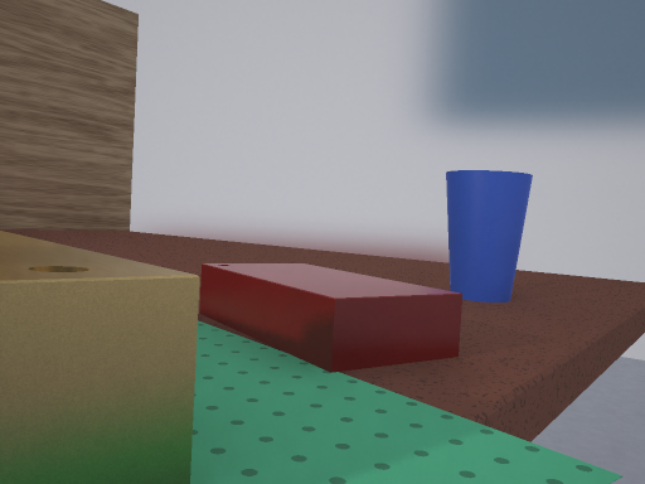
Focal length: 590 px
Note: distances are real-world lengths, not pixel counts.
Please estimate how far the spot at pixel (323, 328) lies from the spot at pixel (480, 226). Approx. 277 mm.
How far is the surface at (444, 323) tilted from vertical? Approx. 0 deg.
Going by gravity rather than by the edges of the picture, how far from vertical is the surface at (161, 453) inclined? Approx. 0 deg.
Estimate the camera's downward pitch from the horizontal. Approx. 3 deg.
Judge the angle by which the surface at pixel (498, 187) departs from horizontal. Approx. 84 deg.
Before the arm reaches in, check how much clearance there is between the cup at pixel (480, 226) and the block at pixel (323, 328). Approx. 162 mm.
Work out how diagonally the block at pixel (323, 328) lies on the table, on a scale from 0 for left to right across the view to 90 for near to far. Approx. 56 deg.
